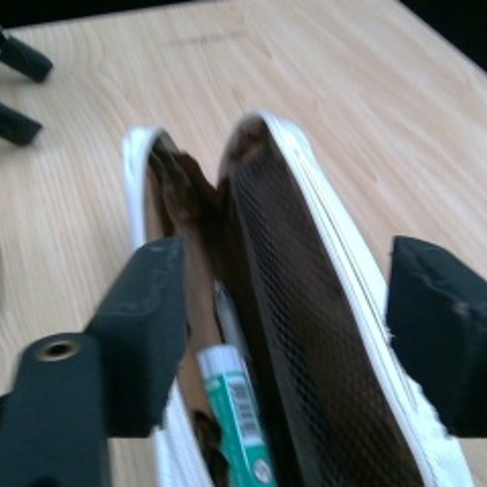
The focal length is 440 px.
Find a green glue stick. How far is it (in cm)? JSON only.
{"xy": [232, 402], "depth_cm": 20.3}
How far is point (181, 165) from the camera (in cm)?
24.5
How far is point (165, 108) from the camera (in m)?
0.373
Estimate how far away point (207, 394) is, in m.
0.207
